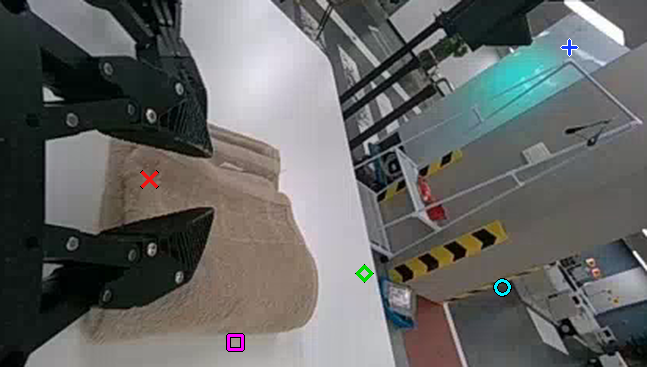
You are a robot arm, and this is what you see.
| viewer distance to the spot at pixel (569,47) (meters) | 2.2 |
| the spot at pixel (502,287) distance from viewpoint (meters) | 5.0 |
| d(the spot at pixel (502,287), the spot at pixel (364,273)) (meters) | 5.3 |
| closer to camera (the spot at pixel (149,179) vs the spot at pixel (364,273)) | spot at pixel (149,179) |
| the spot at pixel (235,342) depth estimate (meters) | 0.3 |
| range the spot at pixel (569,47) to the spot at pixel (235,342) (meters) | 2.8 |
